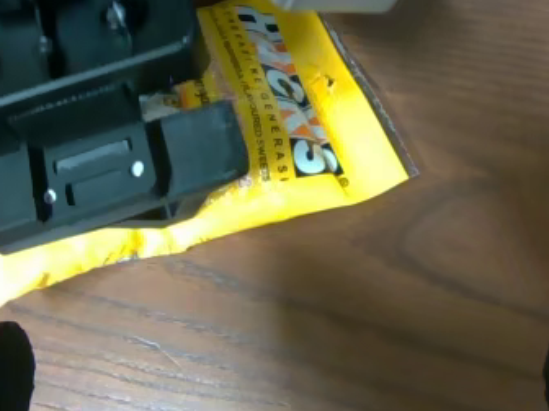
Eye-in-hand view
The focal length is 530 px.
Q1. how far sideways is the yellow packet from the tool tip
Give it in cm. Tell me briefly.
A1. It's 1.5 cm right.

Q2. how far do the fingers have to go forward to get to the yellow packet
Give it in cm. Tell me briefly.
A2. Something like 10.7 cm.

